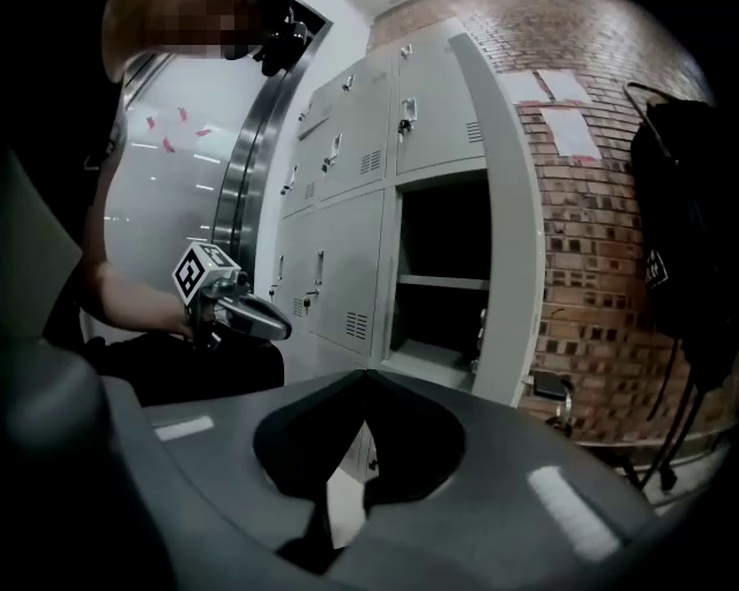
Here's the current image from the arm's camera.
measured depth of the shelf at pixel <439, 281>	0.347m
pixel <269, 321> observed depth	0.199m
pixel <321, 343> depth value	0.529m
shallower of pixel <325, 186> and pixel <385, 154>	pixel <385, 154>
